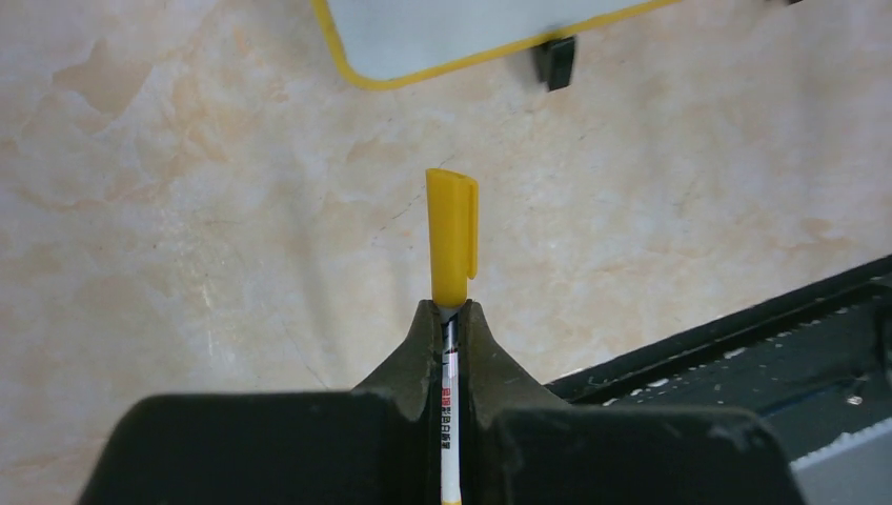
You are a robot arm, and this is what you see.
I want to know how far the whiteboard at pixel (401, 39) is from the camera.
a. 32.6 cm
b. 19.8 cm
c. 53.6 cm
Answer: b. 19.8 cm
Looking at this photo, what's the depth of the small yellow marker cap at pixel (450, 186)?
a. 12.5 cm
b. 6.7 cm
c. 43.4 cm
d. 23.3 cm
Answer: a. 12.5 cm
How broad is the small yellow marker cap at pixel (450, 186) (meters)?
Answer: 0.014 m.
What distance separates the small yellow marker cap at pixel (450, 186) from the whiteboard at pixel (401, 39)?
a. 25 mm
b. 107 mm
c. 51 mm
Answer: b. 107 mm
